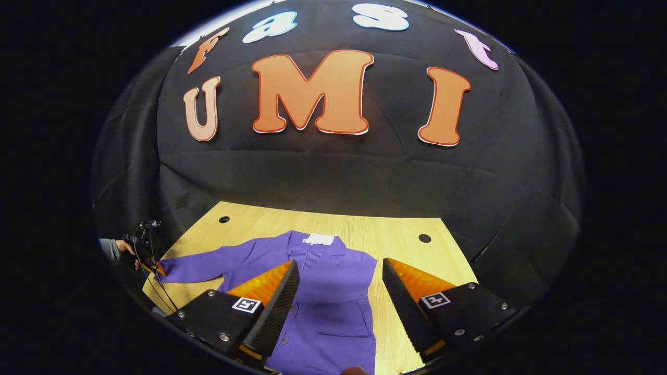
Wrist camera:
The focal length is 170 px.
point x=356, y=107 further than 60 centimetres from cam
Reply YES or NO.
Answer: NO
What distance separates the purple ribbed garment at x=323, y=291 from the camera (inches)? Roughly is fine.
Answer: 13
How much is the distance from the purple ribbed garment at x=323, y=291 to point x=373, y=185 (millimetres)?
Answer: 411
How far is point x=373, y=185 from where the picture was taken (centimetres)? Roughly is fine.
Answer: 57
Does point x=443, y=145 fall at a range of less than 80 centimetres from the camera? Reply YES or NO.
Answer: YES
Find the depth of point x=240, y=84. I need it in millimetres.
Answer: 356
